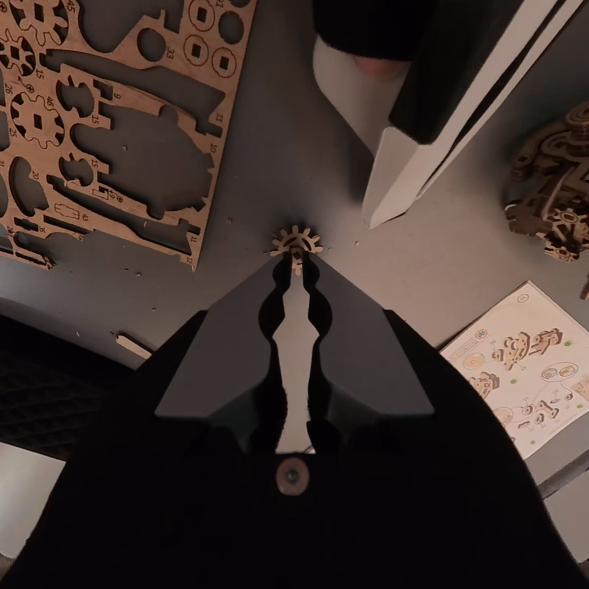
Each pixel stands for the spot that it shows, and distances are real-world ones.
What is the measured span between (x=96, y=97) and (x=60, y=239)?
0.085 metres

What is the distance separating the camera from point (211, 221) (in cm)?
15.8

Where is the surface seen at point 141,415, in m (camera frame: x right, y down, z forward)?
(-0.035, 0.027, 0.066)

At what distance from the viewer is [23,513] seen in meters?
0.360

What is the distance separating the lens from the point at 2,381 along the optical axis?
0.204m

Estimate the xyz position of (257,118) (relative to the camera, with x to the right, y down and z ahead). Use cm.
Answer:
(-1.8, -8.4, 13.0)

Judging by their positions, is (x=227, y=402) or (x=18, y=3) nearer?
(x=227, y=402)

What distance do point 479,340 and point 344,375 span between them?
0.166 metres

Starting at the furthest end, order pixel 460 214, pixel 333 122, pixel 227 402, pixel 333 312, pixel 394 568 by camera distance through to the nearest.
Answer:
1. pixel 460 214
2. pixel 333 122
3. pixel 333 312
4. pixel 227 402
5. pixel 394 568

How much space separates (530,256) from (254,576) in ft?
0.646

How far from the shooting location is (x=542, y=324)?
0.187 m

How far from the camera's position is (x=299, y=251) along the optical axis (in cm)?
15.5

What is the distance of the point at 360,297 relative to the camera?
0.101m

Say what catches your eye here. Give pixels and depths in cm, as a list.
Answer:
- small pale wooden gear (294, 241): 15.6 cm
- laser-cut wooden parts sheet (87, 105): 12.9 cm

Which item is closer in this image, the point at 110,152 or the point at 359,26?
the point at 359,26

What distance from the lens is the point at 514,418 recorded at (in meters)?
0.229

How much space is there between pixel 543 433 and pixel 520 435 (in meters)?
0.020

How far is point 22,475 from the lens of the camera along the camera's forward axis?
31.2 centimetres
